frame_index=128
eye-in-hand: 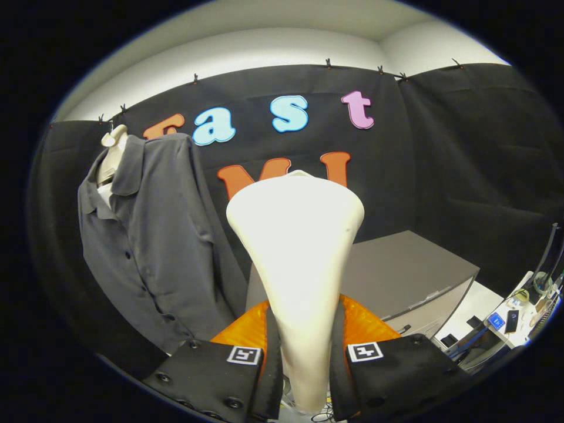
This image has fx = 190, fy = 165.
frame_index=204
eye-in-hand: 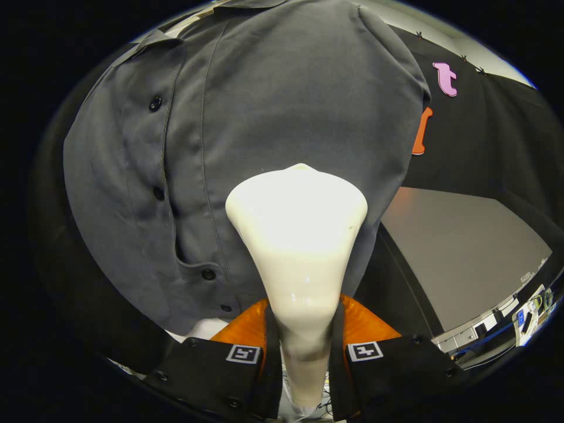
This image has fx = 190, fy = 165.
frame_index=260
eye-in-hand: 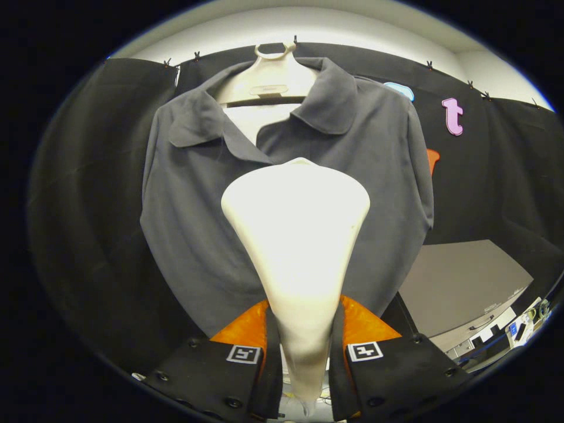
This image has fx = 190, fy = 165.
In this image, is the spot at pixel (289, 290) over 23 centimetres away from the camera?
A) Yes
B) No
B
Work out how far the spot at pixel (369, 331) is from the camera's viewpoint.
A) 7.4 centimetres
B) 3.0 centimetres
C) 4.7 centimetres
A
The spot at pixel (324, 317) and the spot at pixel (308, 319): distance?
1.0 centimetres.
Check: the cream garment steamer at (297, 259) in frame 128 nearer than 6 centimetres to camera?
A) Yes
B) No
B
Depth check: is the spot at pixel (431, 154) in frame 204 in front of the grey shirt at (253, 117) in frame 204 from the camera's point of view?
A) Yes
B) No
B
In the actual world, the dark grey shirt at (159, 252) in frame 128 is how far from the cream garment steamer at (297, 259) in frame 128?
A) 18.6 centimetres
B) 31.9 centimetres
B
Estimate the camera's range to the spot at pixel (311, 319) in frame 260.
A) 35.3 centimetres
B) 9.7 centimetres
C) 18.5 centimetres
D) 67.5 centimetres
B
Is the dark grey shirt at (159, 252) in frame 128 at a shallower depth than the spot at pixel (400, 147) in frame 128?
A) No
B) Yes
B
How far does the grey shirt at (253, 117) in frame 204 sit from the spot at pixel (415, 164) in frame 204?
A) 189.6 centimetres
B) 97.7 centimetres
B
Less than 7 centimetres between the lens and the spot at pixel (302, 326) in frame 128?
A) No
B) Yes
A
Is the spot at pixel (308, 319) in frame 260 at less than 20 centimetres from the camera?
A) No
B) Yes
B
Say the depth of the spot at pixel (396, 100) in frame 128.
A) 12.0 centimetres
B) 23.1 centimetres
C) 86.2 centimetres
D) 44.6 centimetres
C
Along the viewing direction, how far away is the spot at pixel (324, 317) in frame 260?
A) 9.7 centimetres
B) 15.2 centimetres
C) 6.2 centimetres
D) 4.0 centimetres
A
